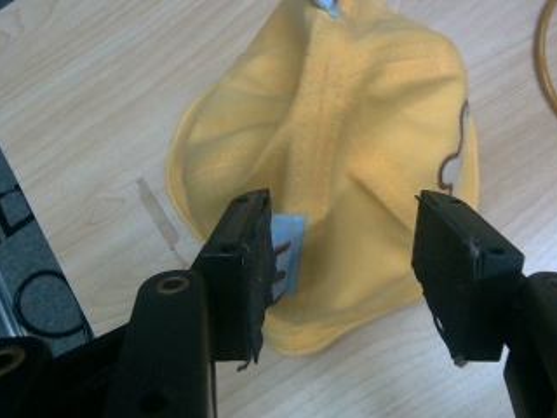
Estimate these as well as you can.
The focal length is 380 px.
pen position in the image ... Not in frame
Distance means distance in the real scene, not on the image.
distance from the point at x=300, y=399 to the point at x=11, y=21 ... 0.365 m
